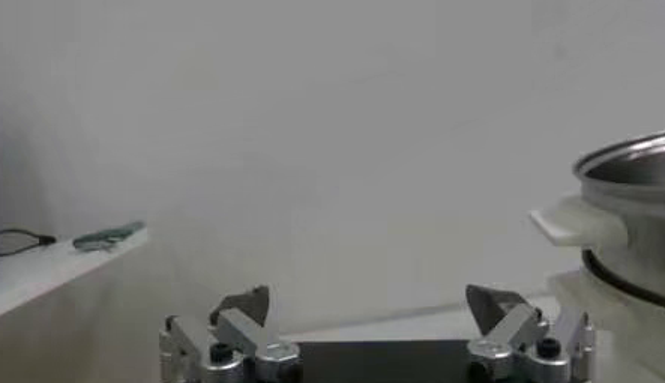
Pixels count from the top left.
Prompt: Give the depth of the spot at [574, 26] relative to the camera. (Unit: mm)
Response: 615

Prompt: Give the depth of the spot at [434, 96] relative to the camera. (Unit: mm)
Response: 664

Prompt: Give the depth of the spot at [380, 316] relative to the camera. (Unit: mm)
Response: 728

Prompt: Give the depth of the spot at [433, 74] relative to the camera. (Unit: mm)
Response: 659

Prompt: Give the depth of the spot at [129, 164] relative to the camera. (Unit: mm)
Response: 766

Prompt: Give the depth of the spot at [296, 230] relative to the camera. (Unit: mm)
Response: 732

